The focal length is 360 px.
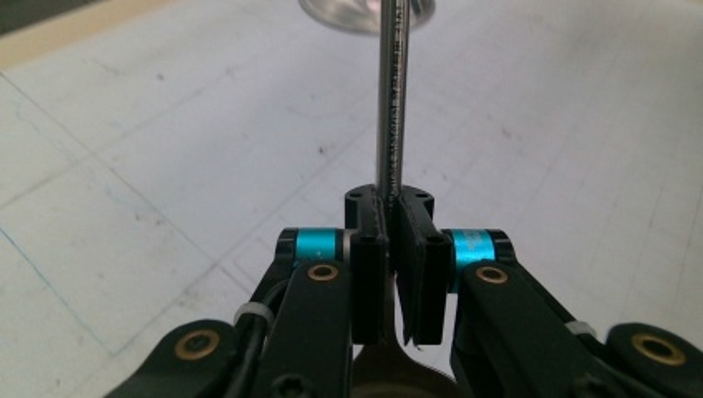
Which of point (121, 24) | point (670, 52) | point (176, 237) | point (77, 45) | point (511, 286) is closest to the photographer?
point (511, 286)

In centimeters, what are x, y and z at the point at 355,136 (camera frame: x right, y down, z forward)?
(0.3, -4.7, 26.9)

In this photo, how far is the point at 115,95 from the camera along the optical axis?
0.278 m

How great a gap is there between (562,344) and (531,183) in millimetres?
223

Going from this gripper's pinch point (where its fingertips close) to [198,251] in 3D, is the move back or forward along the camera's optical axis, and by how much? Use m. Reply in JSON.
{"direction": "forward", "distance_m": 0.094}

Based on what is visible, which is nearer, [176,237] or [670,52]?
[176,237]

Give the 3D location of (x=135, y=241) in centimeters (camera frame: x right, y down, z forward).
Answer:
(-12.6, 2.5, 20.8)

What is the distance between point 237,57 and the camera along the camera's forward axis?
317 millimetres

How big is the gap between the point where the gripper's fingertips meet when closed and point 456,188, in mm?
147

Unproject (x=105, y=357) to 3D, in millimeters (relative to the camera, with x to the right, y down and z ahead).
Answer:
(-119, 76, 172)

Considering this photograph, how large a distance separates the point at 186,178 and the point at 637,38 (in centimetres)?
46.9

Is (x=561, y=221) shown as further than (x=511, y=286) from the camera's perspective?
Yes

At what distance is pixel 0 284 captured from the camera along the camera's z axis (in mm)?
189

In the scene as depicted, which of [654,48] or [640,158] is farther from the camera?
[654,48]

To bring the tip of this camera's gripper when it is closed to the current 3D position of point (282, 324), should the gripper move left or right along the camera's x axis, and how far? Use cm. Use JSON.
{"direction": "left", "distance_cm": 2.1}

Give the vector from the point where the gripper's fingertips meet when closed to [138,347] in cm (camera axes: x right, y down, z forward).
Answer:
(-11.4, 6.6, 6.2)

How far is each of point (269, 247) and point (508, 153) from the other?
0.186 metres

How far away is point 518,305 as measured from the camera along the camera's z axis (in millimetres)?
62

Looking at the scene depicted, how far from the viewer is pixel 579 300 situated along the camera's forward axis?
0.205 metres

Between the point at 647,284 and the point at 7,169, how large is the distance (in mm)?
406

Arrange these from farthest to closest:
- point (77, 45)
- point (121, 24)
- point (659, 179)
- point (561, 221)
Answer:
point (121, 24), point (77, 45), point (659, 179), point (561, 221)

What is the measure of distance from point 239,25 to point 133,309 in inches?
10.93

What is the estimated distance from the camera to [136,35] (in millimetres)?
327

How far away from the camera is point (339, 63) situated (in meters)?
0.321

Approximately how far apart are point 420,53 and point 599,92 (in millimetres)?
165

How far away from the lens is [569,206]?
9.59 inches

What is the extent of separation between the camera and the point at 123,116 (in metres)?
0.266
